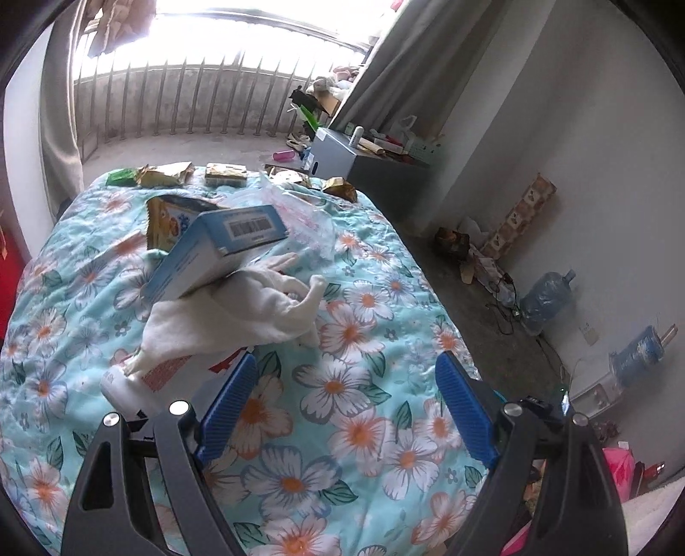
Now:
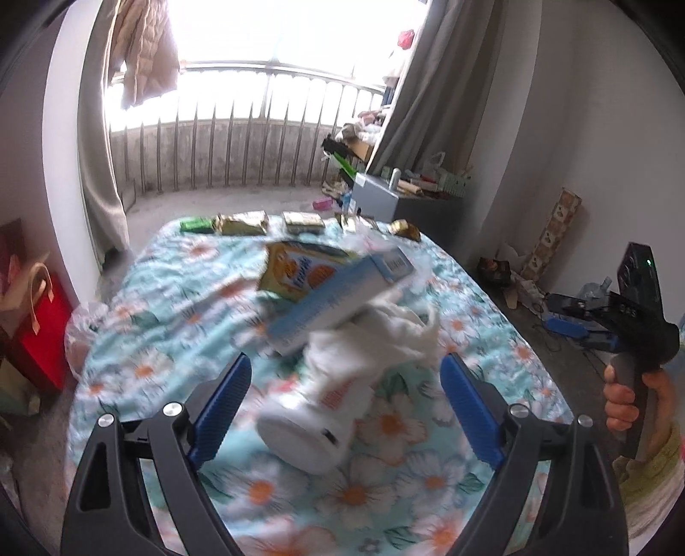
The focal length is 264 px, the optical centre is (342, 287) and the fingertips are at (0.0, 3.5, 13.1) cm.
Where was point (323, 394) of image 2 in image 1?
[144, 372]
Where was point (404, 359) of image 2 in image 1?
[259, 341]
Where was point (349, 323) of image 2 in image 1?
[201, 292]
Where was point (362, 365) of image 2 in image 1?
[193, 344]
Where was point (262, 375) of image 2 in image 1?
[129, 341]
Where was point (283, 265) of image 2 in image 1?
[167, 223]
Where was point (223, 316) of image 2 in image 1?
[114, 275]
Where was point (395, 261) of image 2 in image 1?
[253, 223]
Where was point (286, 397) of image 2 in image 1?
[115, 369]
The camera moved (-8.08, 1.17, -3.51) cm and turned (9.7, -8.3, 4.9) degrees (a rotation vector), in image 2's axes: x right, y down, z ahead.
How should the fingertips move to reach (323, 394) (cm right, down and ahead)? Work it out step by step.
Same point in image 1: (144, 372)
Lens distortion: too large to triangulate
Depth ≈ 15.5 cm
Right of the camera ≈ -1.2 cm
Down from the camera ≈ 6.7 cm
Offset = (right, down, depth) - fingertips = (-1.2, 6.7, 15.5) - (0.0, 3.5, 13.1) = (-1.2, 3.2, 2.4) cm
Between the fingers? no
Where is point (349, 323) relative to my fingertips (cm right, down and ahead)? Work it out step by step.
Same point in image 1: (201, 292)
Lens distortion: too large to triangulate
Depth ≈ 21.6 cm
Right of the camera = (x - centre x) × depth / focal length = (349 - 342) × 21.6 / 264 = 0.6 cm
Down from the camera = (y - centre y) × depth / focal length = (323 - 287) × 21.6 / 264 = 2.9 cm
Offset = (right, down, depth) - fingertips = (0.6, 2.9, 21.6) - (0.0, 3.5, 13.1) = (0.6, -0.6, 8.5) cm
Between the fingers? no
